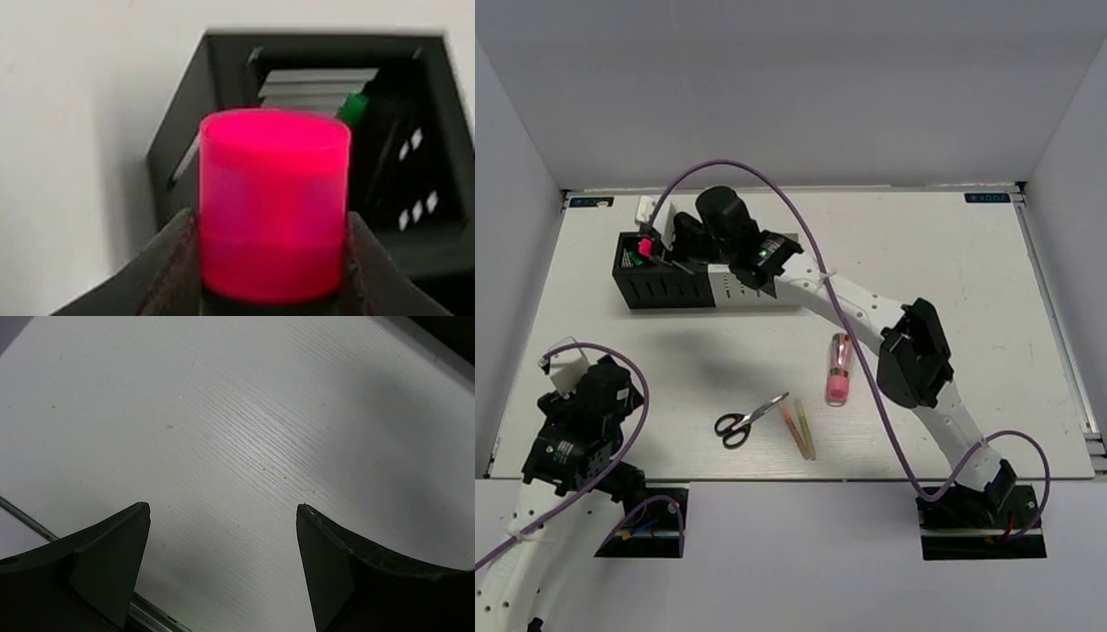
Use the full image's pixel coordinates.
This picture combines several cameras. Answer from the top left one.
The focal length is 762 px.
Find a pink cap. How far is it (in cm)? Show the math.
Pixel: (274, 204)
Endpoints: (274, 109), (274, 303)
Size in the image = 303 - 109 = 194 px
Actual size ≈ 3.4 cm
Depth = focal length × actual size / size in the image = 762 × 3.4 / 194 = 13.4 cm
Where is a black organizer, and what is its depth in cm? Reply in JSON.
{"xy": [429, 179], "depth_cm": 31.1}
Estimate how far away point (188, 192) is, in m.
0.327
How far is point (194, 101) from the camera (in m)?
0.306
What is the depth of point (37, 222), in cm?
36.6
